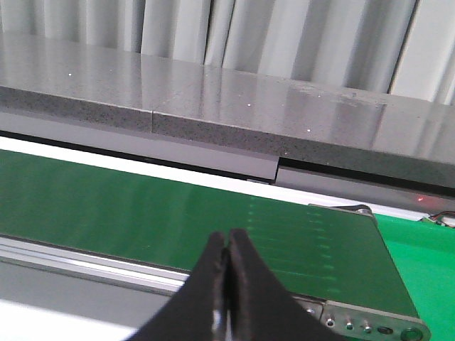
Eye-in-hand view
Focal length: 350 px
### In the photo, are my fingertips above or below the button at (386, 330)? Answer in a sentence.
In the photo, the fingertips are above the button at (386, 330).

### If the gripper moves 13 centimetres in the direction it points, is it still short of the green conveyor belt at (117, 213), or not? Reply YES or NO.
YES

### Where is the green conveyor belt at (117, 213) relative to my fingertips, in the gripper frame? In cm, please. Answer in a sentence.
In gripper coordinates, the offset from the fingertips to the green conveyor belt at (117, 213) is 11.1 centimetres to the left, 9.8 centimetres down and 20.8 centimetres forward.

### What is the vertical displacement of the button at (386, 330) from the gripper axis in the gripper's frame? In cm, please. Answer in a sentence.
In the gripper's frame, the button at (386, 330) sits relative to its pointing line, up or down, at 14.6 centimetres down.

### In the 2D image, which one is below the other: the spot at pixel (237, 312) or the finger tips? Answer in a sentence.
The spot at pixel (237, 312) appears below the finger tips in the 2D image.

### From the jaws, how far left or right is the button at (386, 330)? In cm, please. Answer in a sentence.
For the fingers to line up with the button at (386, 330), the hand should shift 12.0 centimetres to the right.

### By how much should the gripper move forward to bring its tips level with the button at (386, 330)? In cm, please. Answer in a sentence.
Counting only the direction the gripper points, the button at (386, 330) is ahead of the jaw tips by 11.3 centimetres.

